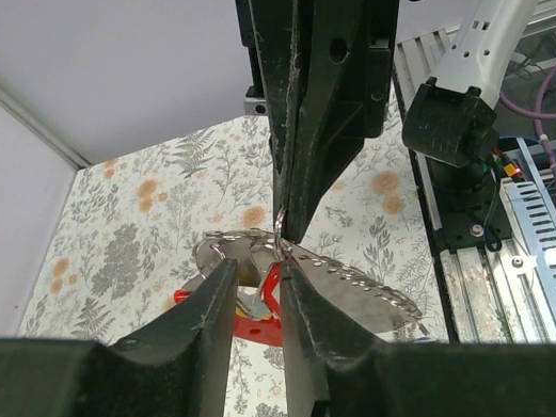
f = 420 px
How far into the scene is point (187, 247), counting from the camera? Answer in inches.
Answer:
approx. 26.2 in
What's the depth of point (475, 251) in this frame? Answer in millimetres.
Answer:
approx. 483 mm
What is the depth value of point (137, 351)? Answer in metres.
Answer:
approx. 0.067 m
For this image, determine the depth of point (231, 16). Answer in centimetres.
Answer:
approx. 70.4 cm
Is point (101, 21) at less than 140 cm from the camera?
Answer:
yep
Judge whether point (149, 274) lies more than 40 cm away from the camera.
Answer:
yep
